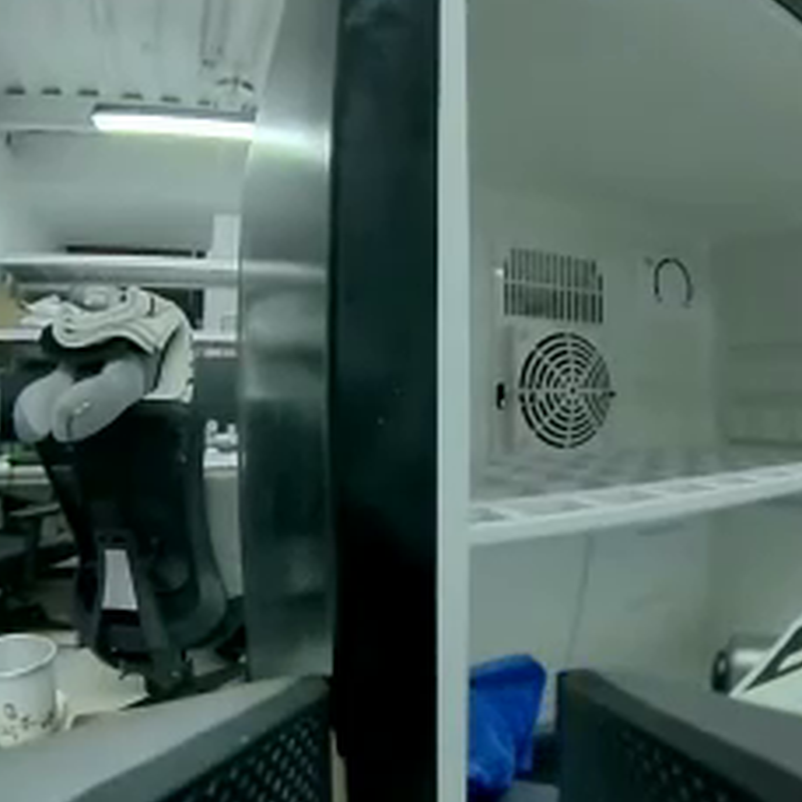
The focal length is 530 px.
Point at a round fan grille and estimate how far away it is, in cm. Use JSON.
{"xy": [565, 386], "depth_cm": 35.7}
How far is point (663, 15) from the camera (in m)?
0.168
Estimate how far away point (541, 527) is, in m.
0.156
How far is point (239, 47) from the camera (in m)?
2.340
